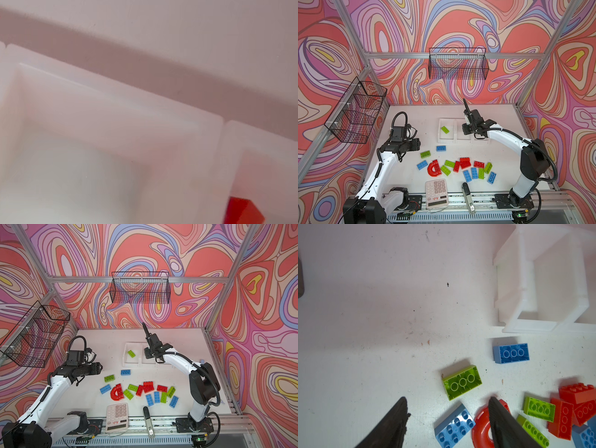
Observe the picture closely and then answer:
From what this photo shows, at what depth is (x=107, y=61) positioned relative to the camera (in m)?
0.27

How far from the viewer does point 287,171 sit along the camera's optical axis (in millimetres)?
192

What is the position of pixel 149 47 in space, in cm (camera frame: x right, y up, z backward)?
(-0.3, 4.8, -28.5)

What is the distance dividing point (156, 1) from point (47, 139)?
148mm

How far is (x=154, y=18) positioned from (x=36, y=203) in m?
0.18

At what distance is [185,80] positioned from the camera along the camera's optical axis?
0.28 m

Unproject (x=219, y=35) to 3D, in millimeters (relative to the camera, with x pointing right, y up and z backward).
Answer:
(49, 55, -304)

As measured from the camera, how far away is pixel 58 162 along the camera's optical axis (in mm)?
223

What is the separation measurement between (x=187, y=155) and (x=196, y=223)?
1.25 inches

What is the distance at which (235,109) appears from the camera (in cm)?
28.4

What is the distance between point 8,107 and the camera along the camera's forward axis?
6.45 inches

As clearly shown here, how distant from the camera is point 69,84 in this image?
16.9 cm

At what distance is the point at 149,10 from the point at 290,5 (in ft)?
0.36

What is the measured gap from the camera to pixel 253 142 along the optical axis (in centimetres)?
18.3

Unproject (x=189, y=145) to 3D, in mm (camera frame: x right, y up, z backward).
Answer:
(19, -17, -177)

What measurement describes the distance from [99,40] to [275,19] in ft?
0.46

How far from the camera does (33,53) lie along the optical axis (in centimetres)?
16.8
